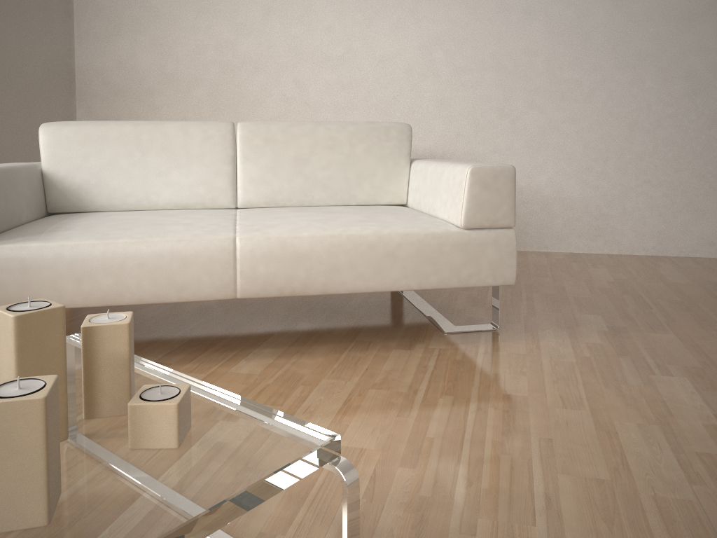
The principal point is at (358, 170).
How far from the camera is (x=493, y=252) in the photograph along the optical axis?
195 centimetres

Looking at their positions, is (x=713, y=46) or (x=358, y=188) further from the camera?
(x=713, y=46)

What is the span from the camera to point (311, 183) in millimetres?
2441

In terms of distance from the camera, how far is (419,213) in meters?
2.22

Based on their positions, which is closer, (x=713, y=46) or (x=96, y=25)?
(x=713, y=46)

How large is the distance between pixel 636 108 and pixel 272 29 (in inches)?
89.6

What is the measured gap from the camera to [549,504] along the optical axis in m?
1.09

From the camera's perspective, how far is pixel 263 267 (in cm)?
181

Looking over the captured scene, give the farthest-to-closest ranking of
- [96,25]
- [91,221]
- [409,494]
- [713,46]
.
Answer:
[96,25]
[713,46]
[91,221]
[409,494]

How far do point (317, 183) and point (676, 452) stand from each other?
153 cm

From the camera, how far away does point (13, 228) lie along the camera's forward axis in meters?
1.95

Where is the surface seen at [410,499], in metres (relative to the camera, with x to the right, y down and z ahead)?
(0.09, 0.60, 1.11)

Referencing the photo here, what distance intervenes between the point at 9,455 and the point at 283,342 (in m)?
1.41

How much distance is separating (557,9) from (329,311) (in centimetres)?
229

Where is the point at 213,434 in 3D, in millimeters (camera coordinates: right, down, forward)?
(-198, 360, 837)

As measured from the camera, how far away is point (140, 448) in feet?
2.61

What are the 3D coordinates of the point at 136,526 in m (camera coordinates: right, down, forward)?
(-0.23, 0.37, 0.64)

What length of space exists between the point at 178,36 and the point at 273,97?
0.81 m

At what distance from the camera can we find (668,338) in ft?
6.64

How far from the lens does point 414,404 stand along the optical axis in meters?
1.52

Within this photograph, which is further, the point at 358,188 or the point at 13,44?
the point at 13,44

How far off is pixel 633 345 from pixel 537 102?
6.32 ft

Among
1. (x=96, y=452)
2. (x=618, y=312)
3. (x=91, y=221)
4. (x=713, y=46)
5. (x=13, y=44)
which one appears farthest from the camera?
(x=13, y=44)
